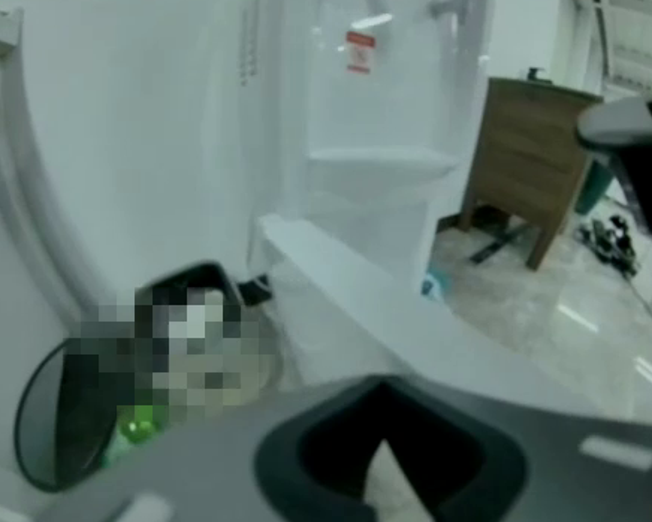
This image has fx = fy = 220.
Which object has the greater depth, pixel column 513, row 175 or pixel column 435, row 213?
Answer: pixel column 513, row 175
Which of pixel column 512, row 169 and pixel column 219, row 115 is at the greater distance from the camera?
Answer: pixel column 512, row 169
Please compute the straight-line distance between pixel column 513, row 175 and pixel column 495, row 118. I need it in centimetres.
Answer: ~25.1 centimetres
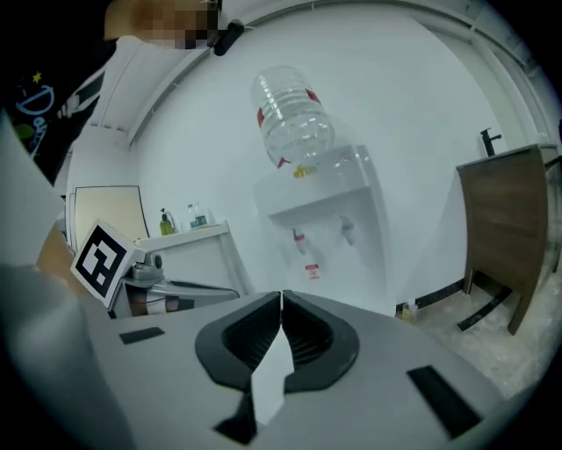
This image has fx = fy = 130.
Which object has the greater depth, pixel column 335, row 292 or pixel column 405, row 216?
Answer: pixel column 405, row 216
Which of pixel column 190, row 161 and pixel column 299, row 279 is at the greater distance from the camera?
Answer: pixel column 190, row 161
Please compute the straight-line distance between pixel column 190, row 161 and pixel column 263, row 338. I need it in centimetres.
Answer: ~123.2 centimetres
